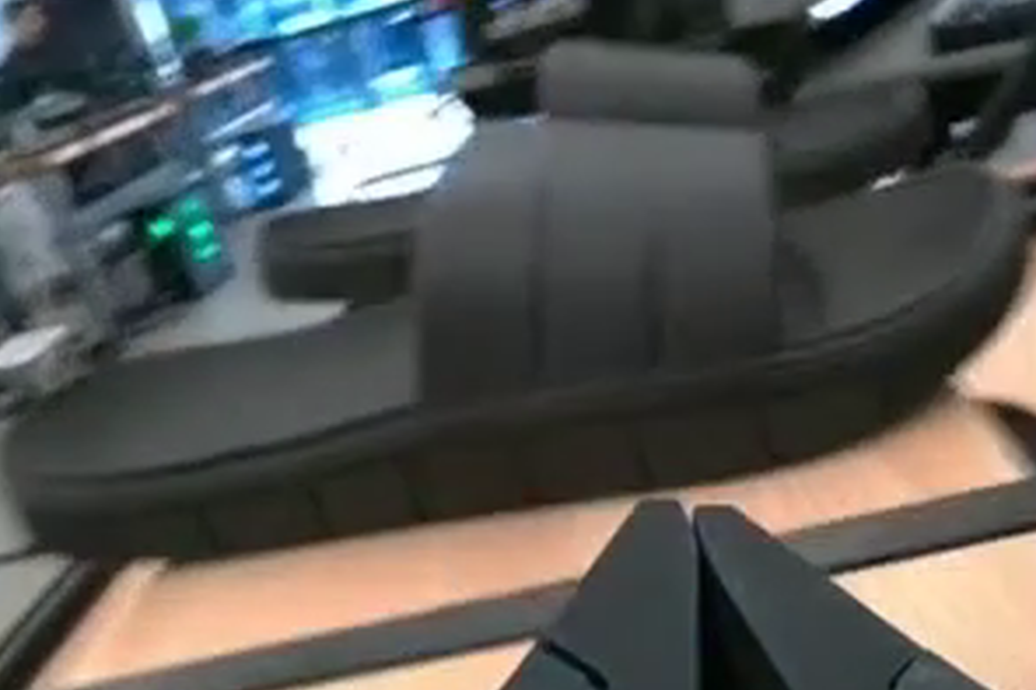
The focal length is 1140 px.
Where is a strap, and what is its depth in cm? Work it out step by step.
Pixel: (596, 246)
Endpoints: (418, 269), (774, 241)
Size in the image = sqrt((774 - 418)**2 + (269 - 241)**2) = 357 px
Real size ~ 7.4 cm
Distance = focal length * real size / size in the image = 1140 * 7.4 / 357 = 23.6 cm
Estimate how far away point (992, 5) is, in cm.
96.7
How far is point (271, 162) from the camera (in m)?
4.74
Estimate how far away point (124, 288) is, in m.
3.94
